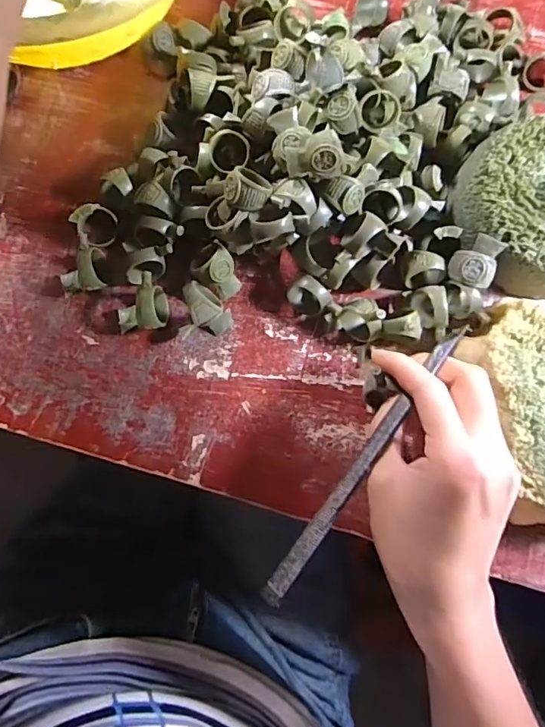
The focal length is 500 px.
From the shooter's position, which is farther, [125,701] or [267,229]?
[125,701]

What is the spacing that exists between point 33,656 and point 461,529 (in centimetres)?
29.6

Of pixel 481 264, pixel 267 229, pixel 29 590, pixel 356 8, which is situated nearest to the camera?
pixel 267 229

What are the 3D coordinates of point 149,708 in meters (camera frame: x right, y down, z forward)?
(-0.073, 0.189, 0.316)

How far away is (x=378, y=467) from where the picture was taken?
0.853 feet

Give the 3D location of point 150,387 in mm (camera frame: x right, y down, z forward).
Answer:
(-74, 9, 295)

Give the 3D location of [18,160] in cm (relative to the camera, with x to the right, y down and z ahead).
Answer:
(-16.8, -13.6, 29.5)

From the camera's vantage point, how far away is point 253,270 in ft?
1.014

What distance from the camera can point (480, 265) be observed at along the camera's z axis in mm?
292

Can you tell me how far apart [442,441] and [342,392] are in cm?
8.5

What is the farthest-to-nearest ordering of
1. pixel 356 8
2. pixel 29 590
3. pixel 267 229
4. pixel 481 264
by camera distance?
pixel 29 590 > pixel 356 8 > pixel 481 264 > pixel 267 229

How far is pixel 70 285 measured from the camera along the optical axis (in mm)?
291

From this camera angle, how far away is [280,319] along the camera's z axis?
0.309 meters

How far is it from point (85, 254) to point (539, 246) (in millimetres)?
259

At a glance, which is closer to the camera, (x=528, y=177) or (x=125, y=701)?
(x=528, y=177)

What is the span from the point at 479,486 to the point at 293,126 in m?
0.198

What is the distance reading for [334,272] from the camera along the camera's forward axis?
0.942 feet

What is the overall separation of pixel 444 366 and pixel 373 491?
7.3cm

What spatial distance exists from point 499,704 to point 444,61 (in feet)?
1.181

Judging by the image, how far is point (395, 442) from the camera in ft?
0.867

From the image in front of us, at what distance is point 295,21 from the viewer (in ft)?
1.011

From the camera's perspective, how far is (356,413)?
309 millimetres

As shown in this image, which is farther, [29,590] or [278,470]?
[29,590]
